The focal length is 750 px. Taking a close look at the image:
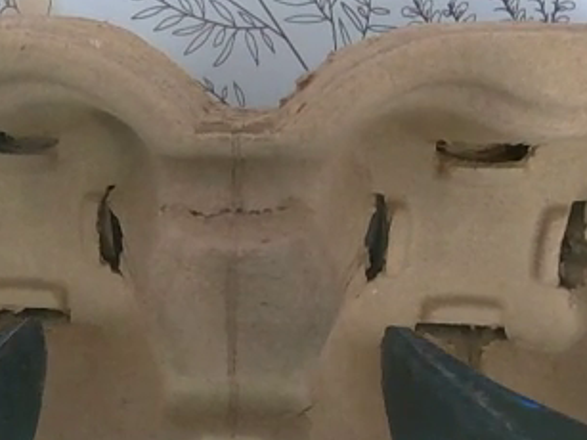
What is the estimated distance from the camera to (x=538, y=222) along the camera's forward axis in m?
0.177

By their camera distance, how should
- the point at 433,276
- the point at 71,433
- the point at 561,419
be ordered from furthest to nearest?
the point at 433,276 > the point at 71,433 > the point at 561,419

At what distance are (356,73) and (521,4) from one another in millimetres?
86

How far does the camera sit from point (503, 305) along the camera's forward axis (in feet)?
0.593

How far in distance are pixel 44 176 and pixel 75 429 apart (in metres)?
0.056

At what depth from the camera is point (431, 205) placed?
0.174 metres

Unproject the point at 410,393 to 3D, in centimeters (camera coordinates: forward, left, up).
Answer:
(13.1, -2.0, -3.0)

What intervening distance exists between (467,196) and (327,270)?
0.156 feet

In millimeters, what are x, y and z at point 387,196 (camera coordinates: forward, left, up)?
(171, -21, 5)

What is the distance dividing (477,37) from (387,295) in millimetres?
72

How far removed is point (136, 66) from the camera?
0.128m

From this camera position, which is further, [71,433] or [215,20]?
[215,20]

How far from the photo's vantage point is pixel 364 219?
6.56 inches

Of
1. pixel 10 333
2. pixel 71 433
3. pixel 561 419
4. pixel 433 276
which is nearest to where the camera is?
pixel 561 419

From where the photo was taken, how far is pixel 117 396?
0.161 m

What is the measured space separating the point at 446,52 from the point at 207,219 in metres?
0.050

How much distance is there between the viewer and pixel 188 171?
13.1cm

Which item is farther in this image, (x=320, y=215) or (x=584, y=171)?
(x=584, y=171)

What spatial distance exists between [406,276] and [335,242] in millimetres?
37

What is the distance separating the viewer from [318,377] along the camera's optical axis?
154mm

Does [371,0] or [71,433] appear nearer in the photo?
[71,433]

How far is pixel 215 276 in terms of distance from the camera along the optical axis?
5.48 inches

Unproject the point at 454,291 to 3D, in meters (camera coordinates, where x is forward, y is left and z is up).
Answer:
(0.180, -0.037, -0.017)
